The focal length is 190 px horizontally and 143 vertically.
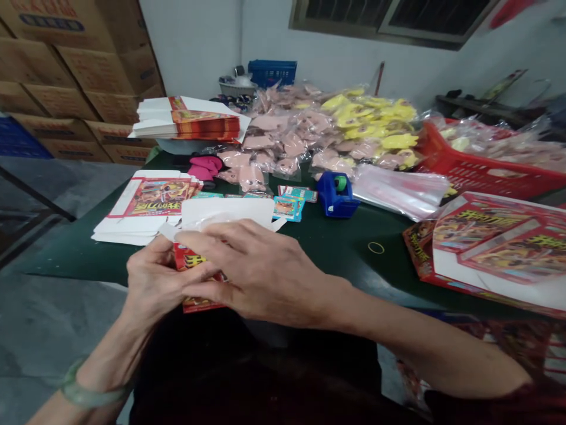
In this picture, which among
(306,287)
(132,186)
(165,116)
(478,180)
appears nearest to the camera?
(306,287)

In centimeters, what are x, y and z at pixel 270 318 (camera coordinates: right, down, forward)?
(-0.9, 9.6, 12.6)

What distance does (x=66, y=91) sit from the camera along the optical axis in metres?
0.957

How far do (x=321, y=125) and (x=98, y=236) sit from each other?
69.8 cm

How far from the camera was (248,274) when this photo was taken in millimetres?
113

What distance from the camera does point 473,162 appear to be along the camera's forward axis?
536 millimetres

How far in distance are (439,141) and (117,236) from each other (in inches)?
33.05

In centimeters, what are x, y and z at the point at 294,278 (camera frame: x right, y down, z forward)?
(0.7, 5.9, 12.6)

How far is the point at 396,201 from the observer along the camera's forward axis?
19.92 inches

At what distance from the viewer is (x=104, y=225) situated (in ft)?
0.981

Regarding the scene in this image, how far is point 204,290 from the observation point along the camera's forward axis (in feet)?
0.441

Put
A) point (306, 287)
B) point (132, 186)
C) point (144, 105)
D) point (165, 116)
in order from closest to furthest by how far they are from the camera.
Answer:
point (306, 287), point (132, 186), point (165, 116), point (144, 105)

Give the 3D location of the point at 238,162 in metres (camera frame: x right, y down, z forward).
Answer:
(-0.128, -0.189, 0.524)

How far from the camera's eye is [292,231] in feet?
1.317

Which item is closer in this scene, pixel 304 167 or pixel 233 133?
pixel 233 133

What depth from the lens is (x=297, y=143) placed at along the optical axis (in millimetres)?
617

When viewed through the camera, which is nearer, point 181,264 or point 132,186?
point 181,264

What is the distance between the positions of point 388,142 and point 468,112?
5.695 feet

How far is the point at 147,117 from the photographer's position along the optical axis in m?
0.431

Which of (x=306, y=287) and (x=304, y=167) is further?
(x=304, y=167)

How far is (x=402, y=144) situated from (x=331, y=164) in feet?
1.025

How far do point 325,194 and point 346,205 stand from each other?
0.076m

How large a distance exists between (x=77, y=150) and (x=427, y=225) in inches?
96.94
